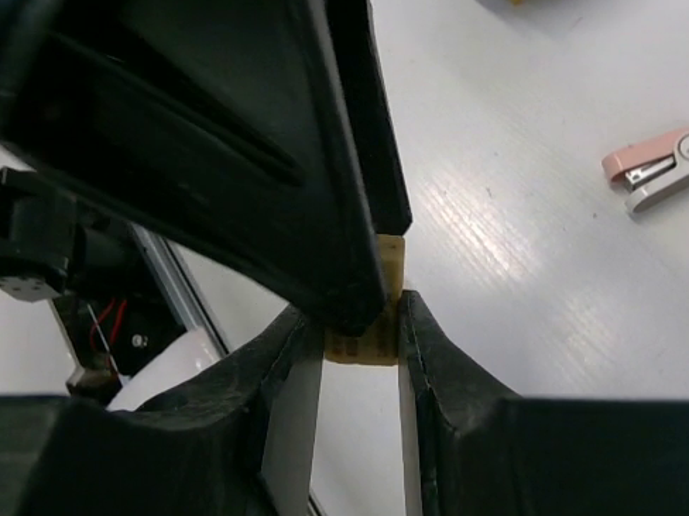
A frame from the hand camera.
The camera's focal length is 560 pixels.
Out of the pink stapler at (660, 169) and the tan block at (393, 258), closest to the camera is the tan block.
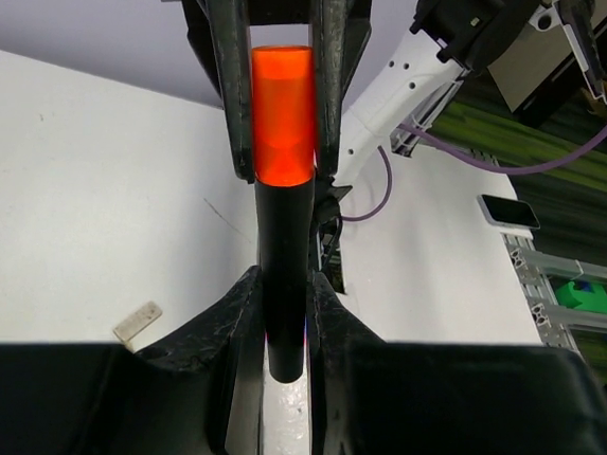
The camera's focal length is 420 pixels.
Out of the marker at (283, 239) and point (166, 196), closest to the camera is the marker at (283, 239).
